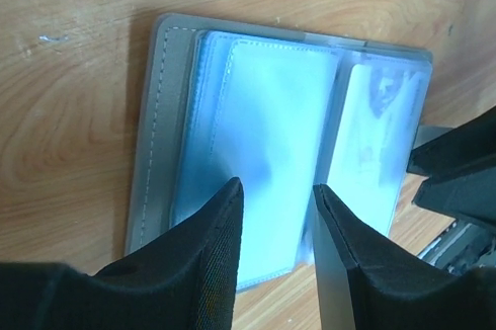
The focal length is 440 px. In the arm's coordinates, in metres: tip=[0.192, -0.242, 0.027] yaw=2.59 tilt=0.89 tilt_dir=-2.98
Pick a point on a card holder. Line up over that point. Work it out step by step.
Card holder: at (147, 142)
Spot straight below the gripper: (256, 179)
Error right in the image ≈ -0.038 m
Error up in the image ≈ 0.021 m
Image right, in the arm's axes = (cos(yaw), sin(yaw)) = (cos(2.59), sin(2.59)) = (-0.852, 0.524)
Image up, in the arm's axes = (-sin(yaw), cos(yaw)) = (-0.524, -0.852)
Move = error right · image right + error up · image up = -0.038 · (-0.852, 0.524) + 0.021 · (-0.524, -0.852) = (0.021, -0.038) m
Goal = tip + move = (0.192, -0.242) + (0.021, -0.038) = (0.213, -0.280) m
Length of the move = √(0.021² + (-0.038)²) = 0.043 m
Lined up before moving (within 0.02 m)? 0.043 ≥ 0.02, so no
